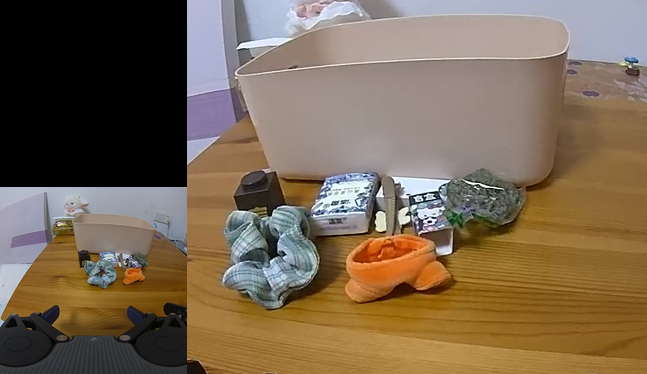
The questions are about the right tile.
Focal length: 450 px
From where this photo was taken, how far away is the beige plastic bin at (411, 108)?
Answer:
35 cm, roughly.
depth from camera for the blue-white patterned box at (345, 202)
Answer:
Looks like 35 cm.
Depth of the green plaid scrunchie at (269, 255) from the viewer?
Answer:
Close to 32 cm.
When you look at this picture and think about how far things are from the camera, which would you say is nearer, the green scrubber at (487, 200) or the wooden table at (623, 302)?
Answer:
The wooden table is closer.
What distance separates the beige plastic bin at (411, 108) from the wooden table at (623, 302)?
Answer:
Just about 21 cm.
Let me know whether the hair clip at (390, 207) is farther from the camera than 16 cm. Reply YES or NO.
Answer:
YES
